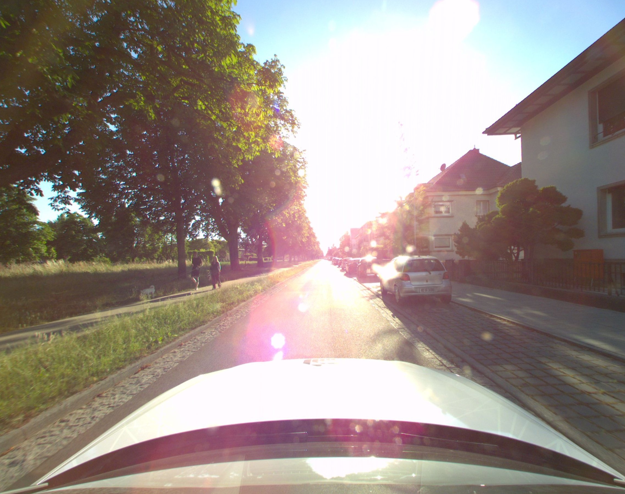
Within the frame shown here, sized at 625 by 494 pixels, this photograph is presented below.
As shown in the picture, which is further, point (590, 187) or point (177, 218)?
point (177, 218)

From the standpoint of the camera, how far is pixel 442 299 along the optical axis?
815cm

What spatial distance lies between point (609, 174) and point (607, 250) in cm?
252

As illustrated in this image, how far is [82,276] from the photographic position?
53.4 ft

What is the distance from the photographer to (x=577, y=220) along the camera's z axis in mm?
9410

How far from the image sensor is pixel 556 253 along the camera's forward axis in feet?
35.0

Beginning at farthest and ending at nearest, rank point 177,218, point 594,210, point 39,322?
point 177,218
point 594,210
point 39,322

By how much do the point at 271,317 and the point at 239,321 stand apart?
0.78 meters

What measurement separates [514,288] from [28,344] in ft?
41.4

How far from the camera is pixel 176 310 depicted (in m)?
6.92

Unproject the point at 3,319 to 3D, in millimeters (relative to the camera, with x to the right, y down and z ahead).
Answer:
(-6843, 1601, 6095)

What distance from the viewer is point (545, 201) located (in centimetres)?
1003

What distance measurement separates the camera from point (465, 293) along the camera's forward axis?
357 inches

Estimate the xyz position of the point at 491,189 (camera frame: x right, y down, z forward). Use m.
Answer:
(15.84, -4.98, 23.06)

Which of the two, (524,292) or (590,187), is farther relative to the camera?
(590,187)

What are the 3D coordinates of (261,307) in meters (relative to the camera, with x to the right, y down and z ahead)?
(-1.59, 1.88, 8.34)

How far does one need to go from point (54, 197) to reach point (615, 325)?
17.5m

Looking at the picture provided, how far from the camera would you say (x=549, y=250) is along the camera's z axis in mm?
11003

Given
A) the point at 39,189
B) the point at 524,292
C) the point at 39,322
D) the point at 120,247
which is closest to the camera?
the point at 39,322

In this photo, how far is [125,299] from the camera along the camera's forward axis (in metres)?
9.25

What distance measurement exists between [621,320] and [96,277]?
21.7m

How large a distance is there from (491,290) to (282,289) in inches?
342
